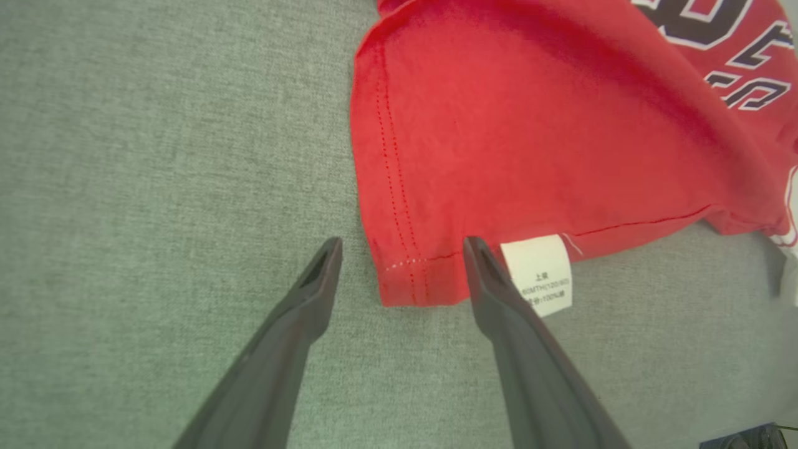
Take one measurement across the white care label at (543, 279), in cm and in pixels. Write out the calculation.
Physical span ≈ 3.1 cm
Edges: (530, 239), (554, 312)
Apparent span = √((554 − 530)² + (312 − 239)²) = 77 px
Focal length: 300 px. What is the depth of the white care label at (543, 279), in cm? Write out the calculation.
Distance from the camera = focal length × physical span ÷ apparent span = 300 × 3.1 ÷ 77 = 12.1 cm
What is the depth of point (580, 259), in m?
0.149
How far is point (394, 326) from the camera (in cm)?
12.3
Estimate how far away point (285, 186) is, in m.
0.114
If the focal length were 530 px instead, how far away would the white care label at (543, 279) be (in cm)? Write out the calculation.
Distance from the camera = focal length × physical span ÷ apparent span = 530 × 3.1 ÷ 77 = 21.3 cm
